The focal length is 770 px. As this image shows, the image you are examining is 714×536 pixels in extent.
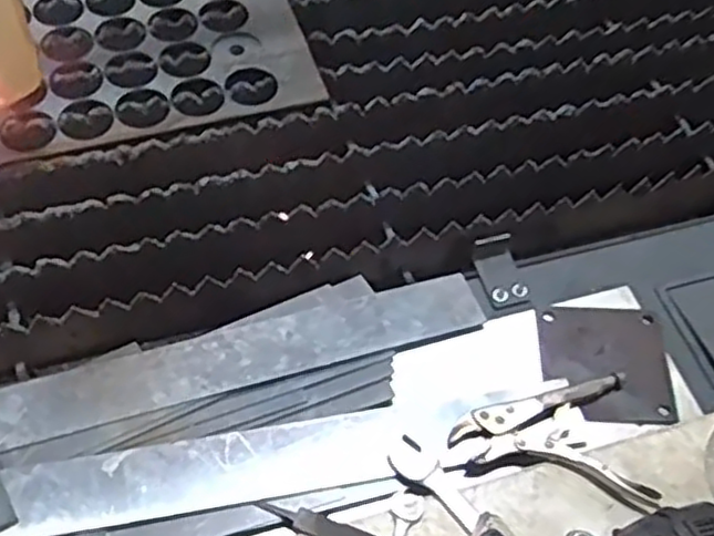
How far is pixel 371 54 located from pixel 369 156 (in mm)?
199

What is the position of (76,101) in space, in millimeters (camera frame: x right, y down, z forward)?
(-395, -231, 1111)

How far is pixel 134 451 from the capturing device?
79.1 cm

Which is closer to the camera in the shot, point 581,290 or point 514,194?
point 581,290

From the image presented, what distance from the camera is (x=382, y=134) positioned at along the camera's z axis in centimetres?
112.0

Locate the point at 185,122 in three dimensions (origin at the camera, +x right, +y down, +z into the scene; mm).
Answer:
(-235, -195, 1079)

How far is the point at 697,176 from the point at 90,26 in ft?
2.98

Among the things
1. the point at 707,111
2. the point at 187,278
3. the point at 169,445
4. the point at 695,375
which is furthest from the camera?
the point at 707,111

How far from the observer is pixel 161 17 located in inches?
48.11

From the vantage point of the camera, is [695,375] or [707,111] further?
[707,111]

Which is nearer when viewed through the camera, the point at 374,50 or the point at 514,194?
the point at 514,194

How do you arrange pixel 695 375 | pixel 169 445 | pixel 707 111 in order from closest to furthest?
pixel 169 445 → pixel 695 375 → pixel 707 111

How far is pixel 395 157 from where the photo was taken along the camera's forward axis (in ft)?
3.59

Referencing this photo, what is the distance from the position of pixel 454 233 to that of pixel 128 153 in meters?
0.45

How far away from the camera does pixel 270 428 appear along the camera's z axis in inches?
32.16

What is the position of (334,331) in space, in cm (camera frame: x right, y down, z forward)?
(-2.7, 7.6, 90.5)

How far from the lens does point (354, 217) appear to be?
105.2 cm

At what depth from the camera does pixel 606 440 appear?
835 millimetres

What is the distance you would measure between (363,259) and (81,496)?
45.7 centimetres

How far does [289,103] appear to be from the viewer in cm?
112.4

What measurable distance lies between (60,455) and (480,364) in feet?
1.56

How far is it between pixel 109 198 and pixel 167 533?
459 millimetres

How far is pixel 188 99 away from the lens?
112.2cm
